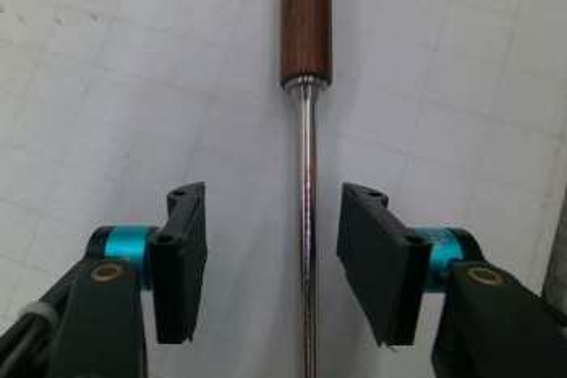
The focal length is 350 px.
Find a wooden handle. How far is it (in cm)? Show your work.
Location: (305, 20)
Endpoints: (282, 43), (331, 43)
Size in the image = 331 − 282 = 49 px
Real size ≈ 1.6 cm
Depth = focal length × real size ÷ size in the image = 350 × 1.6 ÷ 49 = 11.4 cm
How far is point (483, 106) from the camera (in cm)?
12.0
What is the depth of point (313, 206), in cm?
9.7
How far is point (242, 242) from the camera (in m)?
0.12
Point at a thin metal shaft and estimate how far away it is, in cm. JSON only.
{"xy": [305, 86], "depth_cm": 11.1}
